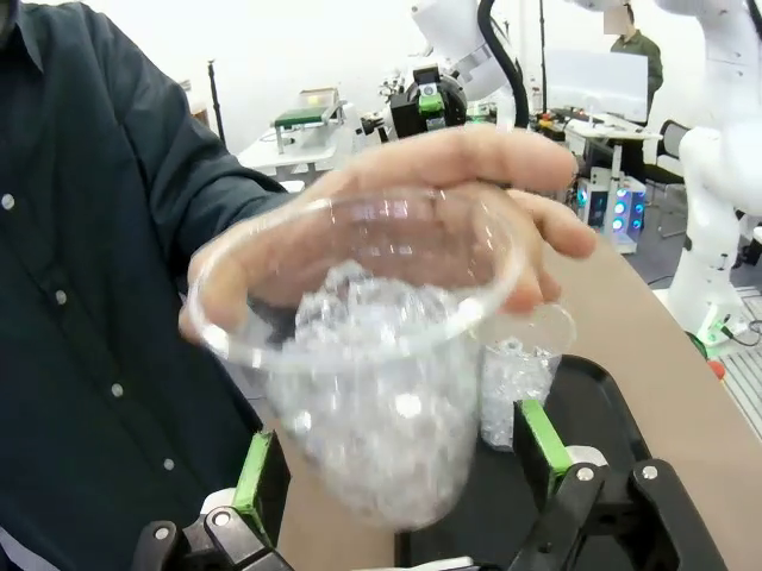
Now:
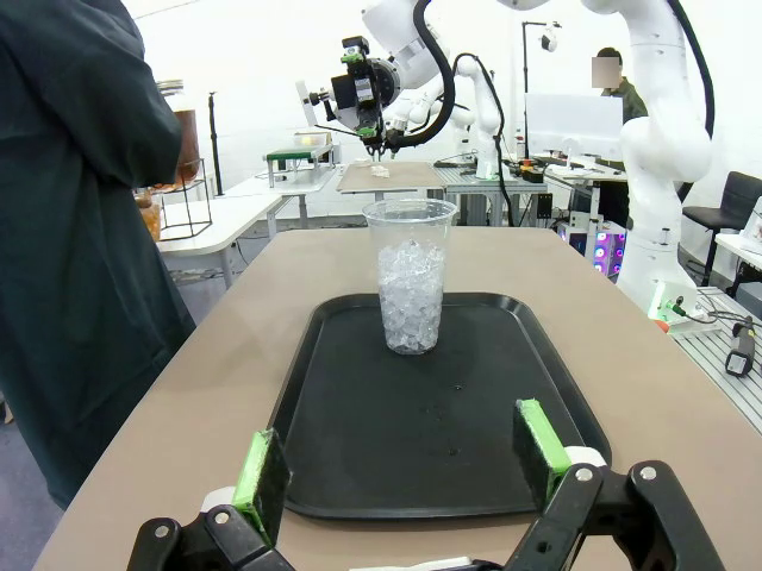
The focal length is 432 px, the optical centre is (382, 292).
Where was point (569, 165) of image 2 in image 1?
[591, 122]
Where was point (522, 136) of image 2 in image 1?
[538, 87]
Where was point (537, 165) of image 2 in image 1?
[556, 120]
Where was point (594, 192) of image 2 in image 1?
[616, 149]
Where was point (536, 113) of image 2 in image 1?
[555, 68]
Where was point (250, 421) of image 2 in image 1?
[368, 554]
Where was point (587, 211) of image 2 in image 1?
[607, 166]
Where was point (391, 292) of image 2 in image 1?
[499, 408]
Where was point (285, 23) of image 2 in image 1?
out of view
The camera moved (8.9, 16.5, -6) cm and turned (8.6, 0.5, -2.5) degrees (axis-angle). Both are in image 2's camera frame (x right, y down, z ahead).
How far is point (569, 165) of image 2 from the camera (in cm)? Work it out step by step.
In image 1: (591, 122)
Lens distortion: too large to triangulate
Depth by eye ~ 229.9 cm
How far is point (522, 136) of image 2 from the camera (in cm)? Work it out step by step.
In image 1: (538, 87)
Lens distortion: too large to triangulate
Depth by eye ~ 270.1 cm
